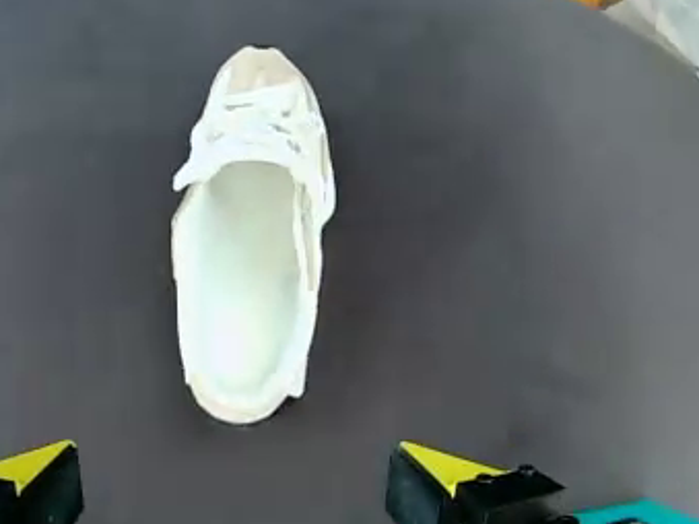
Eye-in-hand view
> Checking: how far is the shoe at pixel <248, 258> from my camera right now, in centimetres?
Roughly 25.7 cm.
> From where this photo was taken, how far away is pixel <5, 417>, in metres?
Roughly 0.284 m.
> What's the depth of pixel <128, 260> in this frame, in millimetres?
Roughly 328 mm.
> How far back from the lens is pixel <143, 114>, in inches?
Roughly 13.6 in.
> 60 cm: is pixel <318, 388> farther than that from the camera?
No.
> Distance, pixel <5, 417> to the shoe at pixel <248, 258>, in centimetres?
Roughly 28.4 cm.
